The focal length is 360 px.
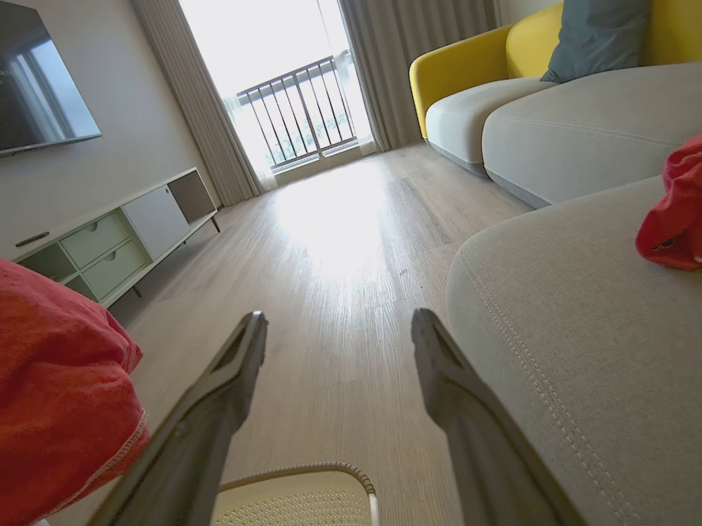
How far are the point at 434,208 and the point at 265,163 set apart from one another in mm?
2432

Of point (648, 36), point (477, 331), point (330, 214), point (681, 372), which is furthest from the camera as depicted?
point (330, 214)

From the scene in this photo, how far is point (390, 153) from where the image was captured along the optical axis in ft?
10.62

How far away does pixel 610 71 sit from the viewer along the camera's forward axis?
1.28 metres

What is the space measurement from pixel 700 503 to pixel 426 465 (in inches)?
19.33

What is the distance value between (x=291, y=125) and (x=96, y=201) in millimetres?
2066

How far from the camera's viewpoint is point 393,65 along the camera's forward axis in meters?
3.29

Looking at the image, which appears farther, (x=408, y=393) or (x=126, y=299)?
(x=126, y=299)

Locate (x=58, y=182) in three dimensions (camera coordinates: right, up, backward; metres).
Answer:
(-1.533, 0.424, -1.817)

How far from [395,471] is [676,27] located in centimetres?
151.2

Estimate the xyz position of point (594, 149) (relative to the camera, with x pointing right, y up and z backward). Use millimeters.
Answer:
(552, 257, -836)

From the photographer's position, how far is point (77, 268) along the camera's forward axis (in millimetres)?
1390

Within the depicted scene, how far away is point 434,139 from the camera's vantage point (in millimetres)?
2448

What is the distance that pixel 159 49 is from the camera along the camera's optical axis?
3103 millimetres

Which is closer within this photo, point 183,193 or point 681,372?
point 681,372

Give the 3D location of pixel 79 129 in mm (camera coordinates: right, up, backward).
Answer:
(-1519, 748, -1940)

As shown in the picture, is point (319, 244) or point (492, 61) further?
point (492, 61)

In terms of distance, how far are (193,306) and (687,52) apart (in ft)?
6.46

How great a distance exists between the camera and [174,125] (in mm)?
3139

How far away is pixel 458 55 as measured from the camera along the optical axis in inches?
98.15

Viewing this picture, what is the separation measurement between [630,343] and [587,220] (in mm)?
209

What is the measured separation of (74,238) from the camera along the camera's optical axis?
1.41m

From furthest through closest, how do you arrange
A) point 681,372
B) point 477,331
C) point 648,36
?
1. point 648,36
2. point 477,331
3. point 681,372
